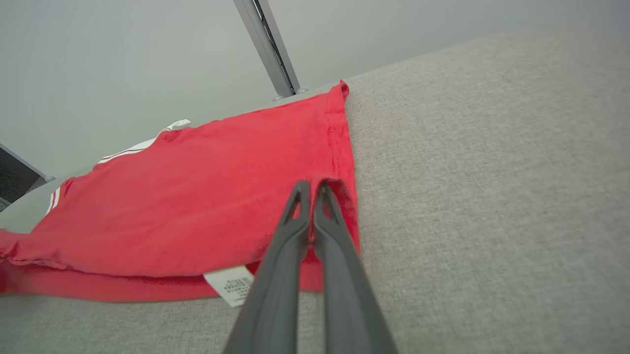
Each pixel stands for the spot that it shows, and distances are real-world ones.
point (144, 299) → point (396, 274) length ... 17 centimeters
point (565, 57)–point (156, 316) distance ... 40 centimeters
range point (529, 65) to point (94, 272) ... 40 centimeters
point (529, 65) z-depth ... 22 centimeters
estimated depth of point (144, 299) ... 16 centimeters
range to point (94, 272) ... 17 centimeters
